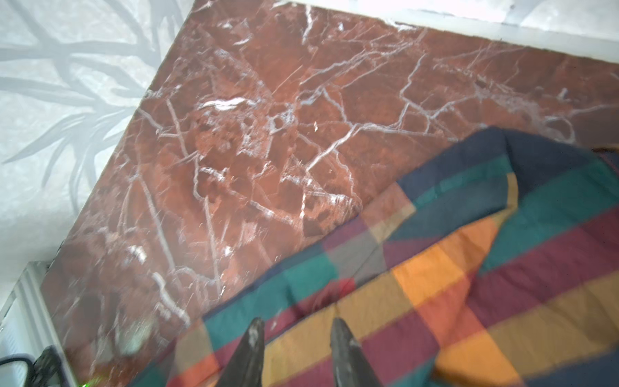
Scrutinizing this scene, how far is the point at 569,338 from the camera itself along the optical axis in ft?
0.623

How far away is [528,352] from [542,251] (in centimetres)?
7.7

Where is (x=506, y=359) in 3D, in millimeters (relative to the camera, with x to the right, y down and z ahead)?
(161, 128, 200)

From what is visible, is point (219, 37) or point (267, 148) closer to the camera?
point (267, 148)

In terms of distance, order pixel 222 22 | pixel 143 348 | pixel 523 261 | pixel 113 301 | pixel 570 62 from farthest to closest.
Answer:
pixel 222 22, pixel 113 301, pixel 143 348, pixel 570 62, pixel 523 261

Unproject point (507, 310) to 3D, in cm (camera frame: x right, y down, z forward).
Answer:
(16.7, 9.3, 20.7)

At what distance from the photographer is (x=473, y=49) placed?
0.881 ft

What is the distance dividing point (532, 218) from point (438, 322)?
0.381 ft

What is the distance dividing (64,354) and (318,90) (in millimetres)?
622

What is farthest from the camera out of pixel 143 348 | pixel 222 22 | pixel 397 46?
pixel 222 22

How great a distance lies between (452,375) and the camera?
0.209 meters

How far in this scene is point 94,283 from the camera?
15.85 inches

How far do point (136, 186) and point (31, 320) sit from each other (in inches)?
14.62

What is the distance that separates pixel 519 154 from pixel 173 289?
448 millimetres

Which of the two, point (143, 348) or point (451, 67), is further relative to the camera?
point (143, 348)

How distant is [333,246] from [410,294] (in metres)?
0.083

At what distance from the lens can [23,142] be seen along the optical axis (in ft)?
1.348

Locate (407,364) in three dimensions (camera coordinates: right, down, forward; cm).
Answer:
(8.3, 13.7, 20.2)

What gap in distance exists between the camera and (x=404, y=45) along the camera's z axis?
29.7 centimetres

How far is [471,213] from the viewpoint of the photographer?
8.92 inches

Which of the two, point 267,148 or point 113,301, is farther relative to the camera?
point 113,301

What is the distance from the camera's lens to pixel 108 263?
1.315 feet

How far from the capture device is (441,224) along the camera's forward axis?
23.4 cm
